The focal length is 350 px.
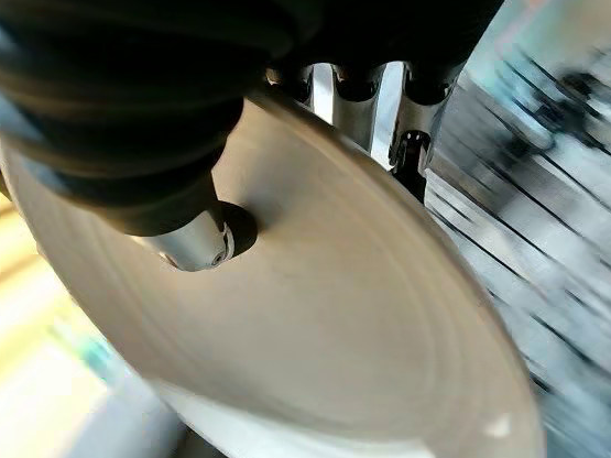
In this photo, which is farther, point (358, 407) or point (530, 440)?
point (358, 407)

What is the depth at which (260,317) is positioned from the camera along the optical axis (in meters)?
0.161

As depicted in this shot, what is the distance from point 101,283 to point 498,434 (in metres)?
0.190

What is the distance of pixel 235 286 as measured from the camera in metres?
0.159

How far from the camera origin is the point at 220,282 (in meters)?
0.161

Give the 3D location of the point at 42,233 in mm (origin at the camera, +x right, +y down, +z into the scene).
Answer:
(-125, 3, 165)

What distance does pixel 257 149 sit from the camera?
10.5 cm

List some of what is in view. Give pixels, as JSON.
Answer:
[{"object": "plate", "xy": [329, 347]}]

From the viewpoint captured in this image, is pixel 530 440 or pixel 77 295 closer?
pixel 530 440

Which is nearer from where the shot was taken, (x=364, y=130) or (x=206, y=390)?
(x=364, y=130)

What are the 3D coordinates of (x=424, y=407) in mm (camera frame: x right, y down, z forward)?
(48, 72, 135)

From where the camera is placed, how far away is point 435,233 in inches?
3.40

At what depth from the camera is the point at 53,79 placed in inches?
1.72

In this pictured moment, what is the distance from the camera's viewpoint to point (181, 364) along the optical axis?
0.198 meters

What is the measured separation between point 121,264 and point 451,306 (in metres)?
0.156

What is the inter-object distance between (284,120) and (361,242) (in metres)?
0.042

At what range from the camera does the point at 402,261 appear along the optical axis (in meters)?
0.097

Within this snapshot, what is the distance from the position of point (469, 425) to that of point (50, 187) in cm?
14.3
